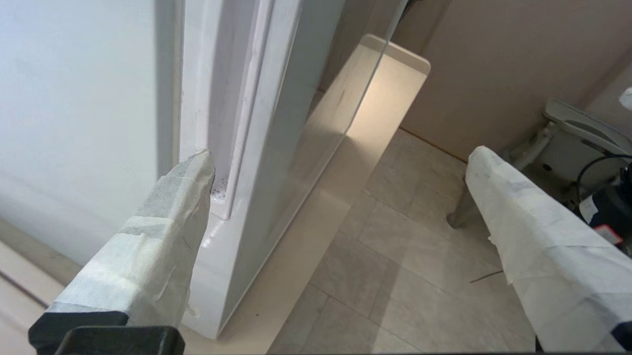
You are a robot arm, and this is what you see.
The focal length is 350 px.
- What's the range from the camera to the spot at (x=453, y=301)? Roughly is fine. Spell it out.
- One hundred fifty-nine centimetres
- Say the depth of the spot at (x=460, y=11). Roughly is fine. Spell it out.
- Two hundred five centimetres
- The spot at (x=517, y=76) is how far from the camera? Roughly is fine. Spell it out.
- Two hundred eight centimetres
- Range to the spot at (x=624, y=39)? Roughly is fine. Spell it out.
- One hundred eighty centimetres
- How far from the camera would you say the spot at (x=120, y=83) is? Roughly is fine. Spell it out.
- Fifteen centimetres
